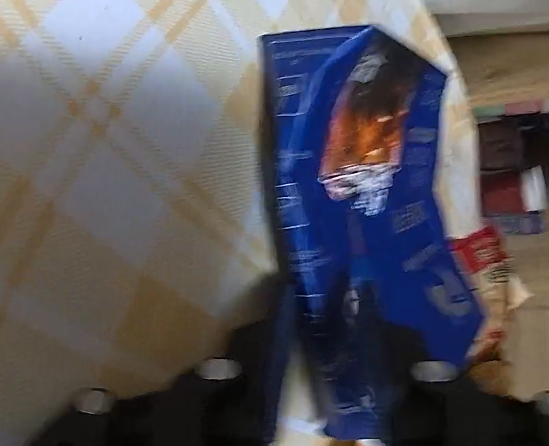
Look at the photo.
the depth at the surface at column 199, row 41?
11.5 cm
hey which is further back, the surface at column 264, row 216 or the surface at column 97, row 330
the surface at column 264, row 216
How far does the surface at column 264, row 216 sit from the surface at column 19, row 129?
8.5 cm
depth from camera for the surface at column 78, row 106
8.5 cm
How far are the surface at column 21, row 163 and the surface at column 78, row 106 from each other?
2.0 cm
